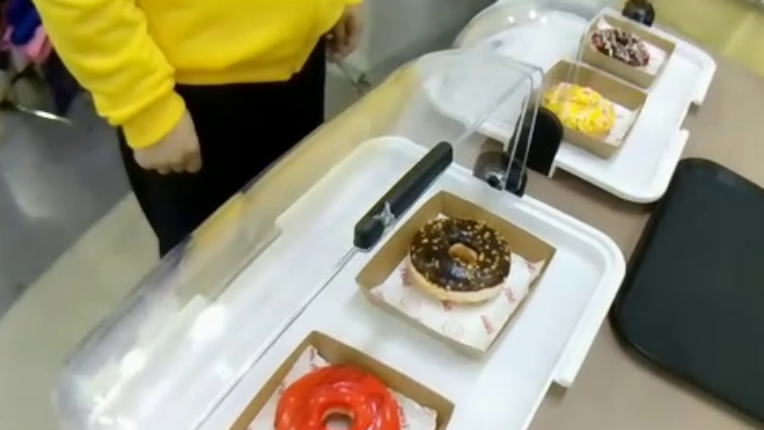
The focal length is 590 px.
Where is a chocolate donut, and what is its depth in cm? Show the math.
Location: (456, 254)
Edge pixels: (409, 255), (509, 265)
Size in the image = sqrt((509 - 409)^2 + (265 - 255)^2) = 100 px
Real size: about 9.0 cm
Distance = focal length * real size / size in the image = 590 * 9.0 / 100 = 53.1 cm
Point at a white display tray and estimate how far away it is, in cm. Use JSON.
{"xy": [639, 173], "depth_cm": 67.6}
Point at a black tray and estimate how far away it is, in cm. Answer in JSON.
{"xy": [732, 295], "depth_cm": 59.2}
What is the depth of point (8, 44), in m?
1.557
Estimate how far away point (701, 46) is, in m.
0.935
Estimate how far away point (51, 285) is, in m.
1.550
